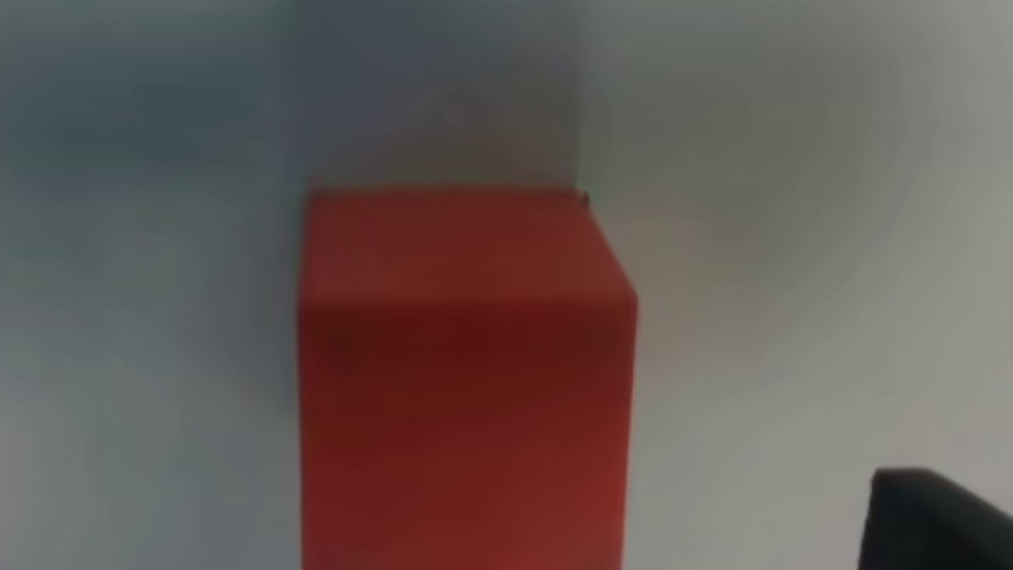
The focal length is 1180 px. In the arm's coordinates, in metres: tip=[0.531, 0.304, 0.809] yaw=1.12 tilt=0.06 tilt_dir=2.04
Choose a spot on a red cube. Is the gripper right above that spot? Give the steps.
Red cube: at (465, 392)
Going straight down, the gripper lands at: (415, 390)
Error right in the picture ~ 0.006 m
Error up in the picture ~ -0.001 m
Picture right, in the arm's axes = (cos(yaw), sin(yaw)) = (cos(1.12), sin(1.12)) = (0.436, 0.900)
Picture up, in the arm's axes = (-sin(yaw), cos(yaw)) = (-0.900, 0.436)
Move = error right * picture right + error up * picture up = 0.006 * (0.436, 0.900) + (-0.001) * (-0.900, 0.436) = (0.004, 0.005) m
Target = tip + move = (0.531, 0.304) + (0.004, 0.005) = (0.535, 0.309) m
Length of the move = sqrt(0.004**2 + 0.005**2) = 0.006 m
Lined up (within 0.02 m)? 0.006 < 0.02, so yes
